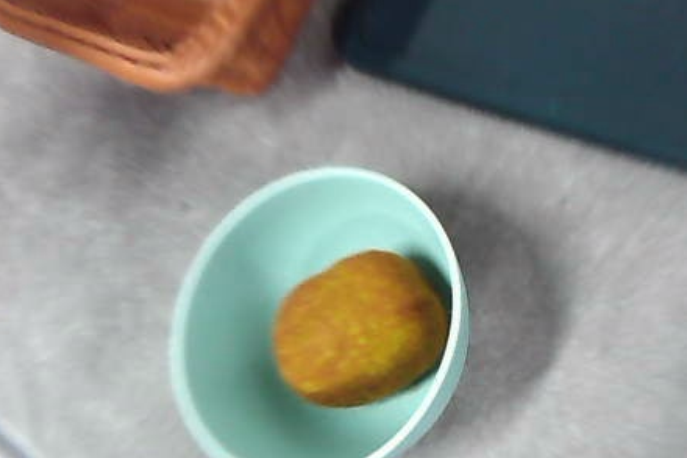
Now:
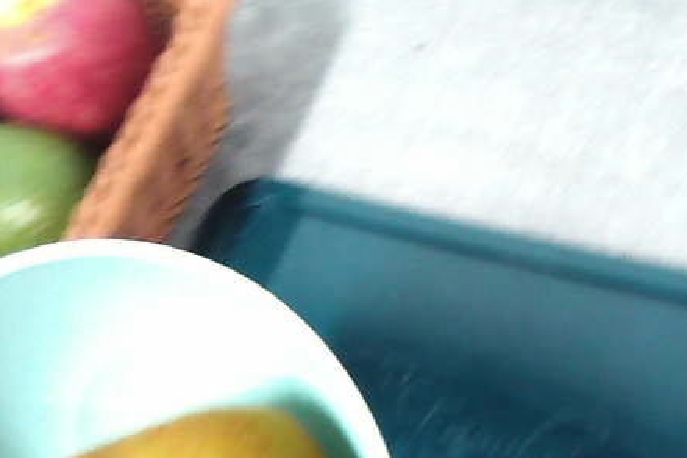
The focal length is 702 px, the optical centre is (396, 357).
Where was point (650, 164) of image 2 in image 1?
out of view
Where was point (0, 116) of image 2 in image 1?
out of view
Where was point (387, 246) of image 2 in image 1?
out of view
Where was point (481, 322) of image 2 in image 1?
out of view
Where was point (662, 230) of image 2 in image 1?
out of view
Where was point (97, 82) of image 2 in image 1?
out of view
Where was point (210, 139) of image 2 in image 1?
out of view
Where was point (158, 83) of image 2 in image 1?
out of view
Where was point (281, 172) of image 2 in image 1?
out of view
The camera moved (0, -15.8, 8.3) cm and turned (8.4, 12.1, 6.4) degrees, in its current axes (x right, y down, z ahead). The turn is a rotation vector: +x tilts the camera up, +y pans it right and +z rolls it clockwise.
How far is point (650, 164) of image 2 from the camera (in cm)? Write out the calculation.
Match in image 1: out of view, so can't triangulate
Depth ≈ 26.2 cm
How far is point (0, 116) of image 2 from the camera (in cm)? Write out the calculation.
Match in image 1: out of view, so can't triangulate
Depth ≈ 27.8 cm
